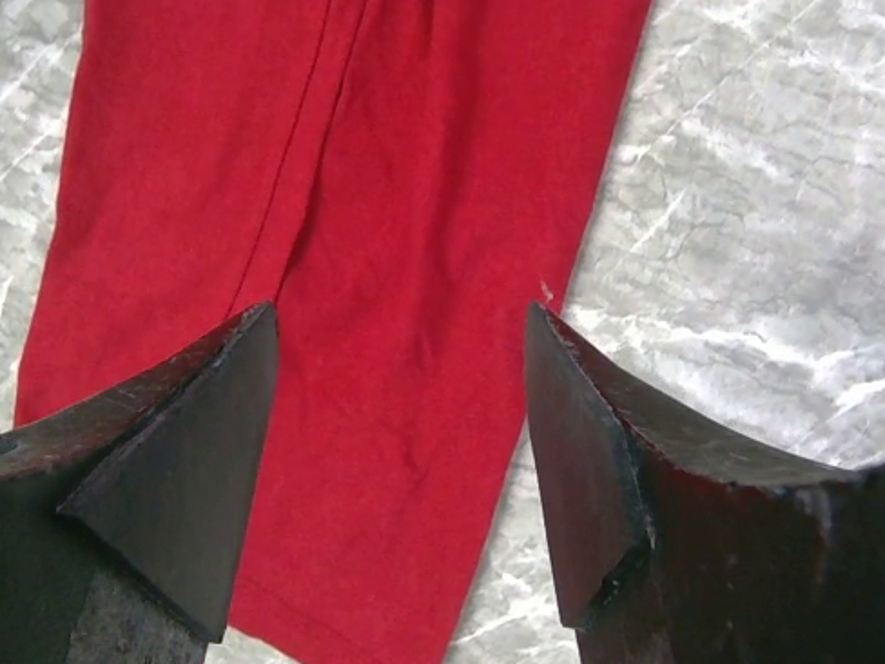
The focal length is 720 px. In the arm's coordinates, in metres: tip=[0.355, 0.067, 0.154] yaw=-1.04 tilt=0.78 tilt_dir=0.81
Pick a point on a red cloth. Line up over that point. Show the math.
Red cloth: at (365, 15)
Going straight down, the gripper lands at: (505, 235)
Offset right in the picture ≈ -0.054 m
Offset up in the picture ≈ 0.085 m
Picture right, in the arm's axes = (cos(yaw), sin(yaw)) = (cos(-1.04), sin(-1.04)) = (0.506, -0.862)
Picture up, in the arm's axes = (-sin(yaw), cos(yaw)) = (0.862, 0.506)
Move = offset right × picture right + offset up × picture up = -0.054 × (0.506, -0.862) + 0.085 × (0.862, 0.506) = (0.046, 0.090) m
Goal = tip + move = (0.355, 0.067) + (0.046, 0.090) = (0.401, 0.157) m
Distance to move = √(0.046² + 0.090²) = 0.101 m
Lined up before moving (within 0.02 m)? 0.101 ≥ 0.02, so no
